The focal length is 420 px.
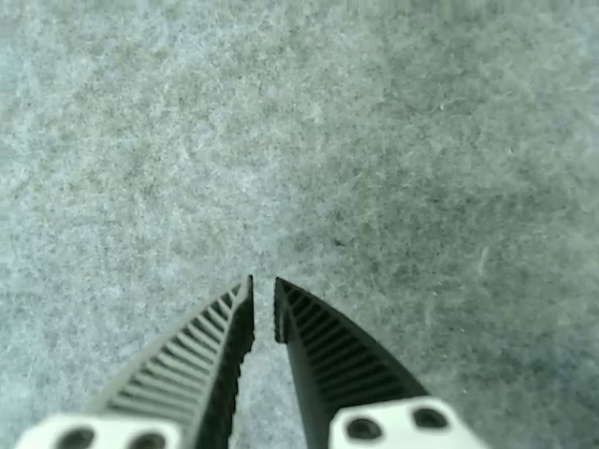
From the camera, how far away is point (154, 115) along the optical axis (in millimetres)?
176

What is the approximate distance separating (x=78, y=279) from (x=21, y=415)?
63 millimetres

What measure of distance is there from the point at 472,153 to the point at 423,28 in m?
0.051

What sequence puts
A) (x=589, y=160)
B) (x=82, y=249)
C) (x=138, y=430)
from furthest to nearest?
(x=82, y=249) > (x=589, y=160) > (x=138, y=430)

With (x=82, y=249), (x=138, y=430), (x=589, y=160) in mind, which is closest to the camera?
(x=138, y=430)

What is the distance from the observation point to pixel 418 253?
152 mm

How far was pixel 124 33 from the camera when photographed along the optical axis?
181 millimetres

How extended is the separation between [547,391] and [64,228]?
0.194 m

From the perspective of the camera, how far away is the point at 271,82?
0.550 ft

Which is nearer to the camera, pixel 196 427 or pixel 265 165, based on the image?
pixel 196 427

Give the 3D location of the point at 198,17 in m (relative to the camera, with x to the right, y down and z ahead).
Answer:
(-0.041, -0.086, 0.176)

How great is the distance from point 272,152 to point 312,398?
0.103 metres

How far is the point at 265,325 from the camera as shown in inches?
6.32

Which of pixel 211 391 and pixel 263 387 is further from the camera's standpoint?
pixel 263 387

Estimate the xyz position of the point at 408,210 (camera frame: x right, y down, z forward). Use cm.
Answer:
(4.0, -0.5, 15.4)

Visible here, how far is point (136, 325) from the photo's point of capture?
0.171 metres

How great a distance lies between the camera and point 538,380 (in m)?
0.142

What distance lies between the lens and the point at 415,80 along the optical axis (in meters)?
0.157

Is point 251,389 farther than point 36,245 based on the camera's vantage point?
No

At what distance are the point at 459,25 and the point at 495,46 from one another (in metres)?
0.015

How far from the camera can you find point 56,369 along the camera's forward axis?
0.176 m

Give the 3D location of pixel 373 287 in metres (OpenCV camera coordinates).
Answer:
(0.028, 0.023, 0.154)

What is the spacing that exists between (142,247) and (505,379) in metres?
0.143
